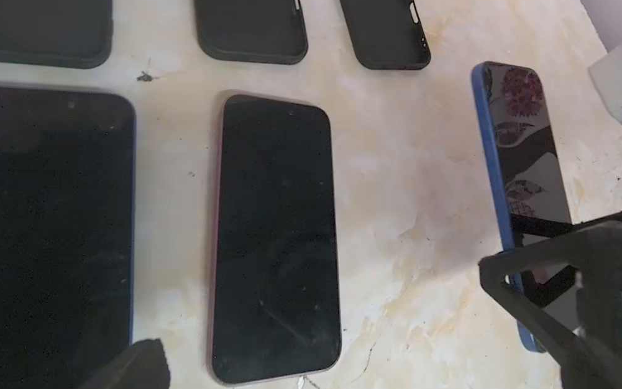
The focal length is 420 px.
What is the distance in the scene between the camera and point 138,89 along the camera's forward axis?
0.799 feet

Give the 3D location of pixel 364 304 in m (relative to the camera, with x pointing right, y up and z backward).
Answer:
(0.035, -0.061, -0.266)

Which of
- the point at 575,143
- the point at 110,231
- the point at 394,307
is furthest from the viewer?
the point at 575,143

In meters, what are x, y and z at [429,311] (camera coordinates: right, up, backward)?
(0.080, -0.070, -0.283)

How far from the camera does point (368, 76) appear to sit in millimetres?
315

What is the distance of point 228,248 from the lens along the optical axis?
23.5 cm

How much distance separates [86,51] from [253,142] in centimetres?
10.0

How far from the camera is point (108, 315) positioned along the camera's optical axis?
0.208m

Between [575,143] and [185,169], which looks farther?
[575,143]

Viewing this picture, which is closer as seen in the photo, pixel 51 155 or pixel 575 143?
pixel 51 155

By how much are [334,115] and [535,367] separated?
225 millimetres

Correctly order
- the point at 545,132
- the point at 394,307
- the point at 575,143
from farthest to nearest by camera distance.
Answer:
the point at 575,143 > the point at 394,307 > the point at 545,132

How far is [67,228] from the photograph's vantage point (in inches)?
8.22

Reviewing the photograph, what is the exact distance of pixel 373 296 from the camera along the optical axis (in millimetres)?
269

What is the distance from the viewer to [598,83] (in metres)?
0.173

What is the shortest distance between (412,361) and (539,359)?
11.4cm

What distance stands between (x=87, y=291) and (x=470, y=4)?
15.58 inches

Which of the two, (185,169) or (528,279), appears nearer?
(528,279)

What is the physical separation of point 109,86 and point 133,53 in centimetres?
2.4

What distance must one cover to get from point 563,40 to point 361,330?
42.3cm

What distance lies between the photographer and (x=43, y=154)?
0.693 feet

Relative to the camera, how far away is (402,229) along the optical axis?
0.291m

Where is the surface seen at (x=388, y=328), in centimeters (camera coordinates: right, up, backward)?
(5.0, -7.5, -26.8)
